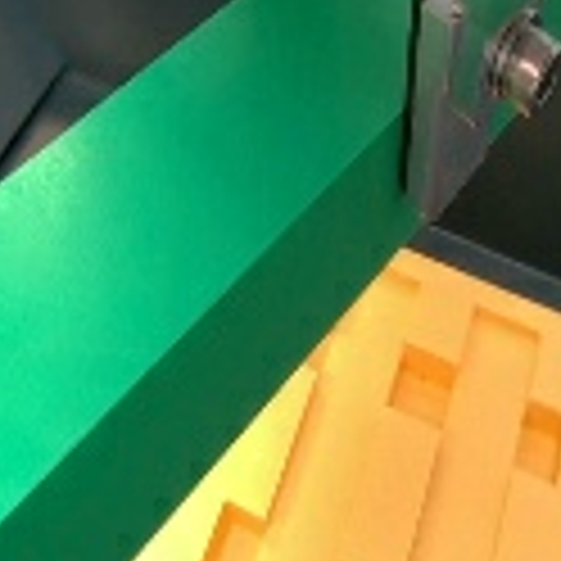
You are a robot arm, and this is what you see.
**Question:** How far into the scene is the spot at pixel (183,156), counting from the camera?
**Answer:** 4.5 in

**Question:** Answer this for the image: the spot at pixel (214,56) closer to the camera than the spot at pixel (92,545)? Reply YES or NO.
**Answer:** NO

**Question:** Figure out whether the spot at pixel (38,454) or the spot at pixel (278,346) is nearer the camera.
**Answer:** the spot at pixel (38,454)

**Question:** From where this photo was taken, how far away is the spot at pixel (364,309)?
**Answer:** 16.8 in

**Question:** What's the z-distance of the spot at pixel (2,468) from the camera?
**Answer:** 3.5 in

